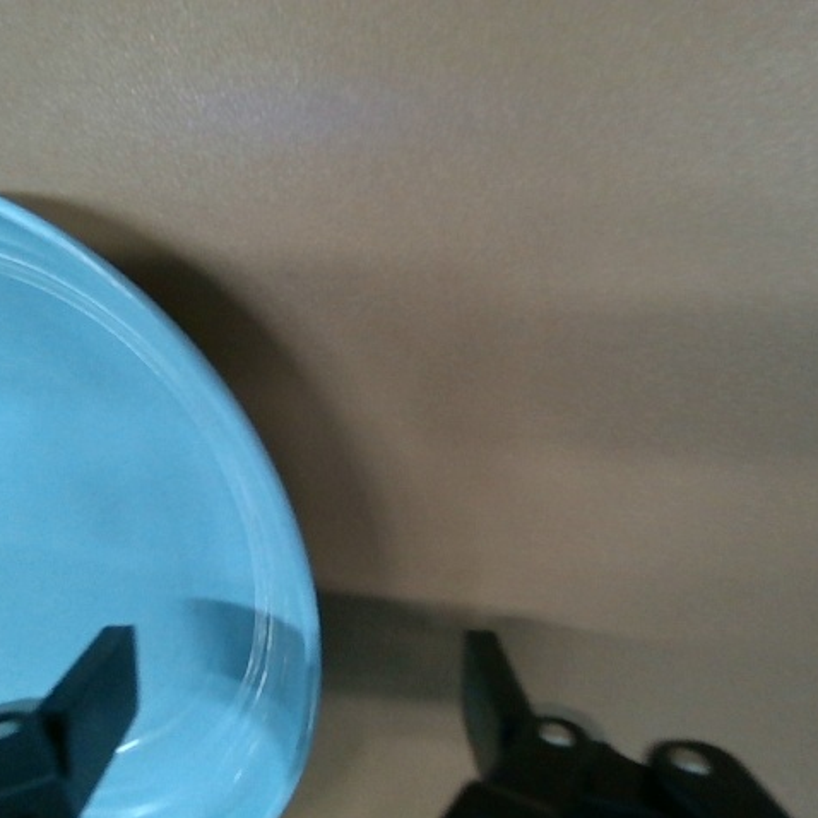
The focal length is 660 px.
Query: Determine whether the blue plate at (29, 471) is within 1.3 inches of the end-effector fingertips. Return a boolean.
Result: false
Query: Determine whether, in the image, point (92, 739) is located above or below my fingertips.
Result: below
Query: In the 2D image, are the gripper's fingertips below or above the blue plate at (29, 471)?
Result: below
